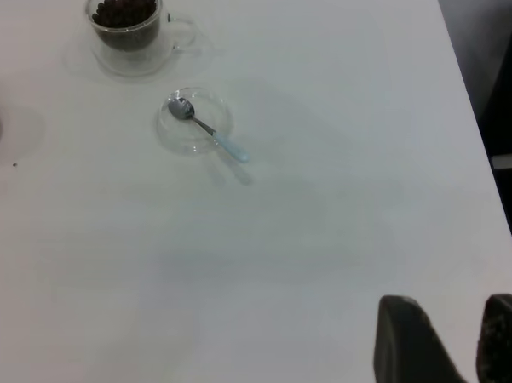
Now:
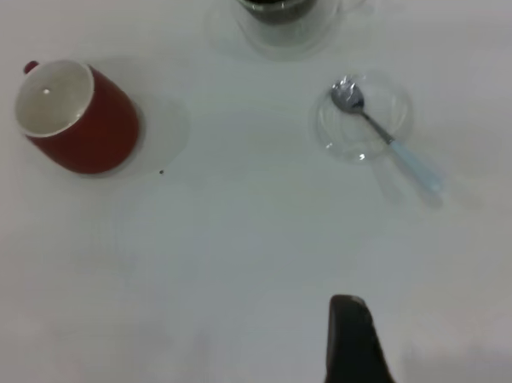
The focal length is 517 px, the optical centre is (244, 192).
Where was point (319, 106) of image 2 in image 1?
[160, 116]
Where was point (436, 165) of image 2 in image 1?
[249, 154]
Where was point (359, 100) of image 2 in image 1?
[192, 110]
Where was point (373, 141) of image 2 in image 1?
[202, 139]
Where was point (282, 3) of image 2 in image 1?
[127, 28]
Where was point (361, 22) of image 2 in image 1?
[192, 58]
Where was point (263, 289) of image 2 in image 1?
[109, 253]
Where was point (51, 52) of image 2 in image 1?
out of view
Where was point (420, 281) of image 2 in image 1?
[238, 235]
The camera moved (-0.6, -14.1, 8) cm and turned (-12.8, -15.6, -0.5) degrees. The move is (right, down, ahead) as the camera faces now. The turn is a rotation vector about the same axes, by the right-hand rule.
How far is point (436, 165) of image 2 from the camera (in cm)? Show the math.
Same point in image 1: (249, 154)
Lens distortion: small
With the camera's turn undone = (249, 154) rotated by (12.8, 15.6, 0.5) degrees = (399, 30)
Parallax in y = 30 - 165 = -135 px
Pixels from centre = 30 - 192 = -162 px
Depth = (focal length × move down - pixels from centre × move ahead) / parallax = (517 × (-14.1) - (-162) × 8) / (-135) = (-7289.7 - (-1296)) / (-135) = -5993.7 / (-135) = 44.4 cm
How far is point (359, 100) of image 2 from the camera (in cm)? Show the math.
Same point in image 1: (192, 110)
Lens distortion: small
With the camera's turn undone = (192, 110) rotated by (12.8, 15.6, 0.5) degrees = (337, -17)
Parallax in y = -17 - 100 = -117 px
Pixels from centre = -17 - 192 = -209 px
Depth = (focal length × move down - pixels from centre × move ahead) / parallax = (517 × (-14.1) - (-209) × 8) / (-117) = (-7289.7 - (-1672)) / (-117) = -5617.7 / (-117) = 48.0 cm
